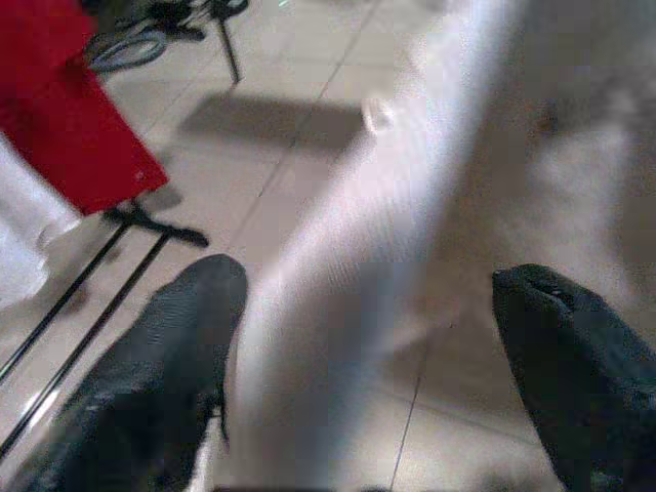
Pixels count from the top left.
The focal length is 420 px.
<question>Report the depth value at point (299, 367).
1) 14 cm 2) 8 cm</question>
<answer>2) 8 cm</answer>
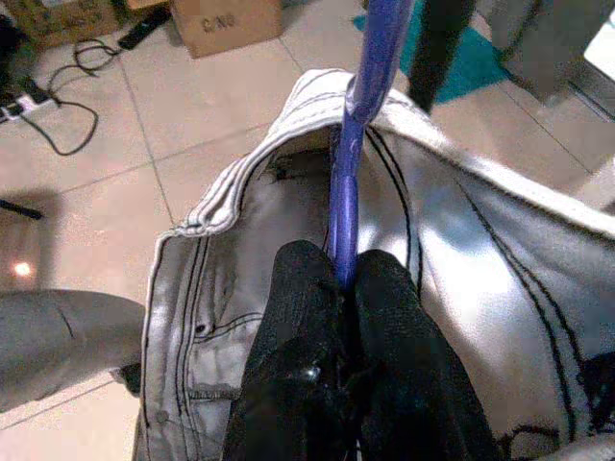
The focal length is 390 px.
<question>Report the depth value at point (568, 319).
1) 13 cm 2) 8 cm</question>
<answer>2) 8 cm</answer>
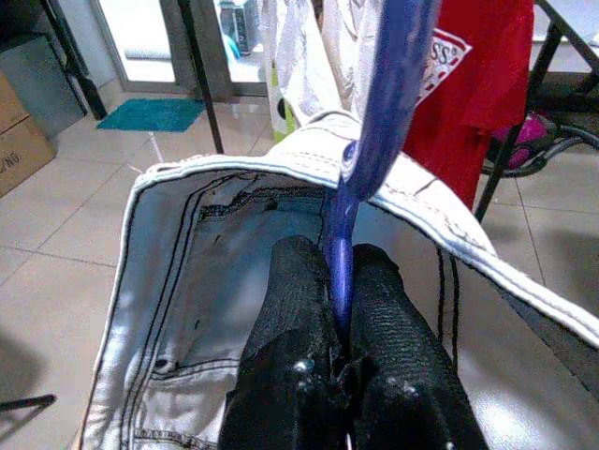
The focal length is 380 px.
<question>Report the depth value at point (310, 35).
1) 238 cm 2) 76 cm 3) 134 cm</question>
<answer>2) 76 cm</answer>
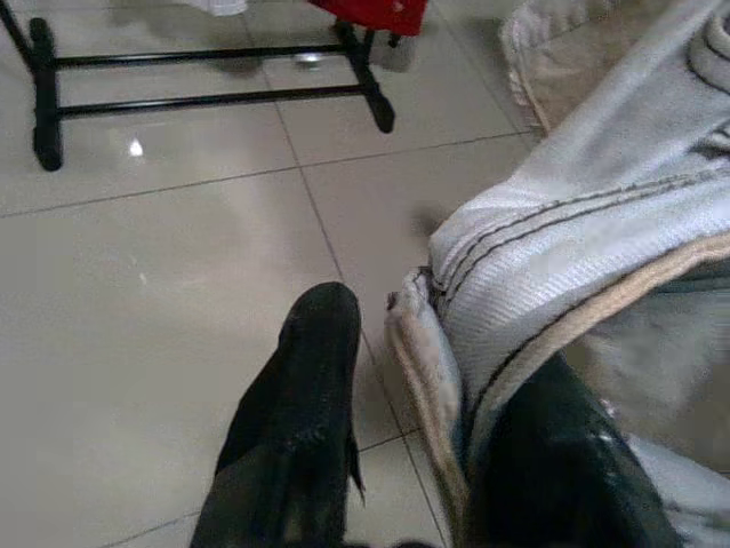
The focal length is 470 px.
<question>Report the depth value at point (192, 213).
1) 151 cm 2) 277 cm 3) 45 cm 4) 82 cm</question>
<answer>4) 82 cm</answer>
